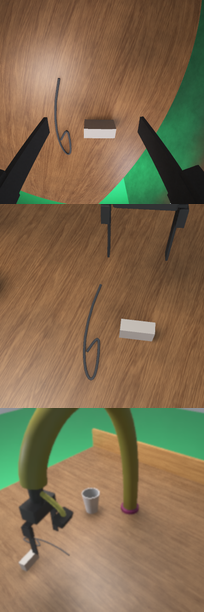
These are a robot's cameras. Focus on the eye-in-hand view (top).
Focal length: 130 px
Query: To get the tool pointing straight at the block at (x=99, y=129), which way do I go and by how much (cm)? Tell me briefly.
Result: Jog 1.4 centimetres right and 7.8 centimetres down.
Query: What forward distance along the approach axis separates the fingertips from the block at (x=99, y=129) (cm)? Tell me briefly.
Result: Approx. 11.8 centimetres.
